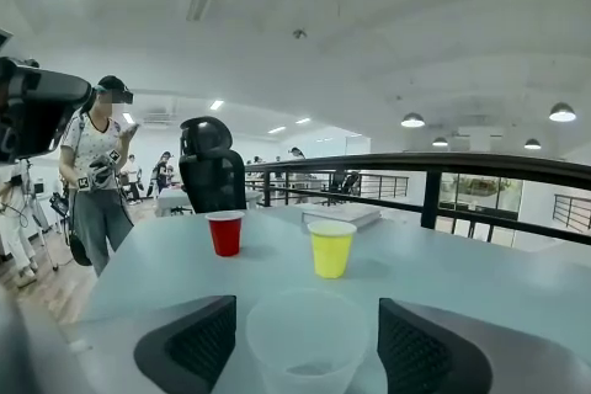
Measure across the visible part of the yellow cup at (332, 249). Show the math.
Real size ≈ 5.8 cm
Endpoints: (312, 249), (350, 249)
Size in the image = 350 - 312 = 38 px
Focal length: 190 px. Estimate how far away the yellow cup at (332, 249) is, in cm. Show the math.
Distance = focal length * real size / size in the image = 190 * 5.8 / 38 = 29.0 cm
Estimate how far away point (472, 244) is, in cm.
42.1
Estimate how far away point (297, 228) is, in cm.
54.6
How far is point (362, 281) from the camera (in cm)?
27.7
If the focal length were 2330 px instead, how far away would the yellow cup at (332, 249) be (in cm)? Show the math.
Distance = focal length * real size / size in the image = 2330 * 5.8 / 38 = 355.6 cm
